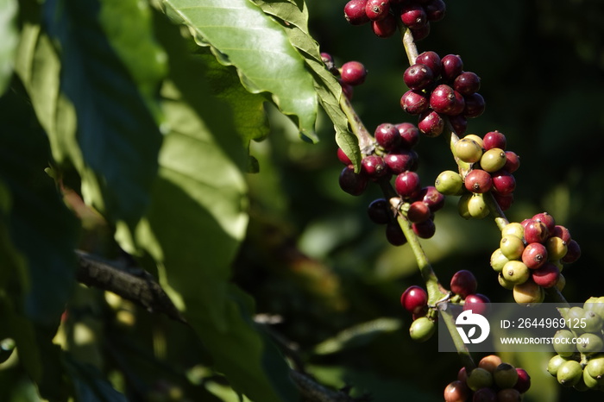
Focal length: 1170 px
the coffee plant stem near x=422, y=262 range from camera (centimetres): 48.4
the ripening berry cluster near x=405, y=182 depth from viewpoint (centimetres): 49.6
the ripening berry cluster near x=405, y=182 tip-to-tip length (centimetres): 5.1
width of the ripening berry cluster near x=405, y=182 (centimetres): 3.0
